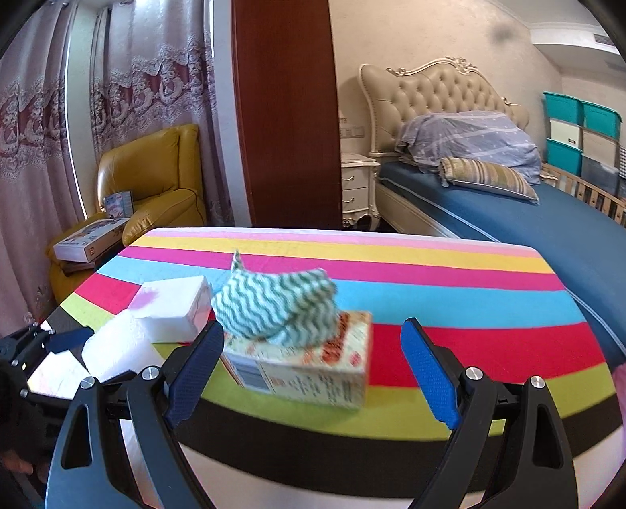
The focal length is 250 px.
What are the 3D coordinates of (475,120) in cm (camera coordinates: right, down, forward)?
(113.0, -93.6, 126.1)

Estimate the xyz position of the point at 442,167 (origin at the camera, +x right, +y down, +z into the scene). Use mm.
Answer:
(710, -476, 1163)

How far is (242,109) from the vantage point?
549 millimetres

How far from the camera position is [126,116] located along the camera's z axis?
125.5cm

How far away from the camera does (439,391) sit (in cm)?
6.9

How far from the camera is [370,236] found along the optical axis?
1.200 feet

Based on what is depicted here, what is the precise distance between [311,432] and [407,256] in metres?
0.246

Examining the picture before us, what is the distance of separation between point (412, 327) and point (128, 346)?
19.6cm

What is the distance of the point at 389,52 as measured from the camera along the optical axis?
4.645 feet

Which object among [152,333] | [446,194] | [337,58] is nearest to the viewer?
[152,333]

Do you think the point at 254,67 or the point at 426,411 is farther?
the point at 254,67

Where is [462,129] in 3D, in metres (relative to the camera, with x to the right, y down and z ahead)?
(0.981, -0.826, 1.255)

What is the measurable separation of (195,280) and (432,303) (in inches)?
9.90

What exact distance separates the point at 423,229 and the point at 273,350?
1.309 metres

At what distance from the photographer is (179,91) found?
1.262 metres

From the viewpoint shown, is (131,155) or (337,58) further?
(337,58)

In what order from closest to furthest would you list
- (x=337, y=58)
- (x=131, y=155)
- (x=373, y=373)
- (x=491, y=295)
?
(x=373, y=373)
(x=491, y=295)
(x=131, y=155)
(x=337, y=58)

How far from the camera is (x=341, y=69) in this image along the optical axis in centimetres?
146.8

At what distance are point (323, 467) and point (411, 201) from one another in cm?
146.5

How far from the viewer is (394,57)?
1.437 m

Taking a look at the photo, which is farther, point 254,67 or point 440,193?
point 440,193

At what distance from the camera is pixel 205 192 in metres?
1.594

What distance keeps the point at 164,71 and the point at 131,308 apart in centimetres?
186.1
